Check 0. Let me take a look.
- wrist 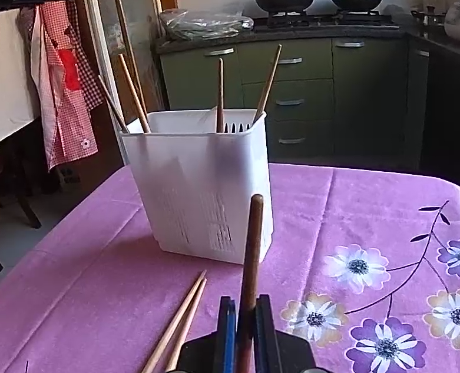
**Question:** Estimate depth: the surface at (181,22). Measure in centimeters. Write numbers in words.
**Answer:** One hundred seventy-five centimetres.

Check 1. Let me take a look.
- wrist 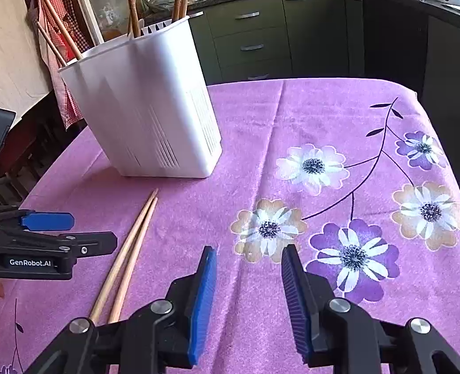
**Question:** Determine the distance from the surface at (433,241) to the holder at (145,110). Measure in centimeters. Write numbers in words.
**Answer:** Twenty-seven centimetres.

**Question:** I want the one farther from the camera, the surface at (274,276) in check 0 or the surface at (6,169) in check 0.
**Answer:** The surface at (6,169) in check 0.

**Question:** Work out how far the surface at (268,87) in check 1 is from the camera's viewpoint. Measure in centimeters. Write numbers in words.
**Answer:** Forty-one centimetres.

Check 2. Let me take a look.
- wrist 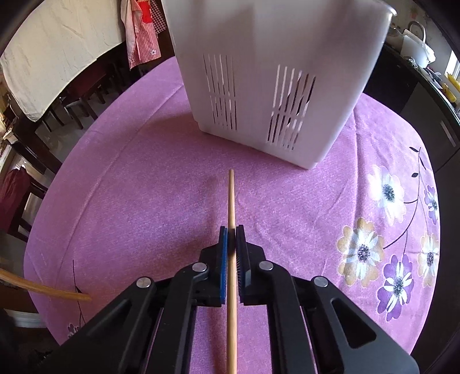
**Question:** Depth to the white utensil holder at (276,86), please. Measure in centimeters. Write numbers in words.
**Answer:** Ten centimetres.

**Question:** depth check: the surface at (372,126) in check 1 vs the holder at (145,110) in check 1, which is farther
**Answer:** The surface at (372,126) in check 1.

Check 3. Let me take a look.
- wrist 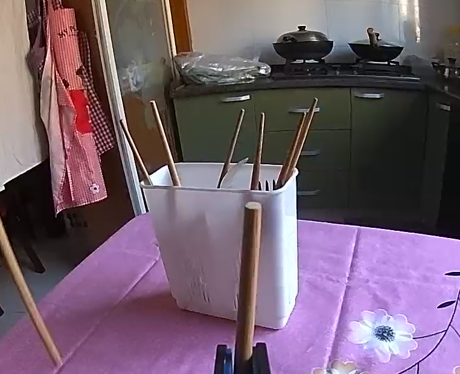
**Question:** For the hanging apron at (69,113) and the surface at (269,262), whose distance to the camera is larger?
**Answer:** The hanging apron at (69,113).

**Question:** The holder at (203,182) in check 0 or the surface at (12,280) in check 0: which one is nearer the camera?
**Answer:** The holder at (203,182) in check 0.

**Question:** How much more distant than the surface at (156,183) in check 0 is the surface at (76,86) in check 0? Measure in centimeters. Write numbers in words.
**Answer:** Eighty-nine centimetres.

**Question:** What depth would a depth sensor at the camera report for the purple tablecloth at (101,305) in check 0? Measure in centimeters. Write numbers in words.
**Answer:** Thirty-seven centimetres.

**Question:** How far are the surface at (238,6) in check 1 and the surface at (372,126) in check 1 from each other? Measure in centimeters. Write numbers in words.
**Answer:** One hundred fifty-one centimetres.

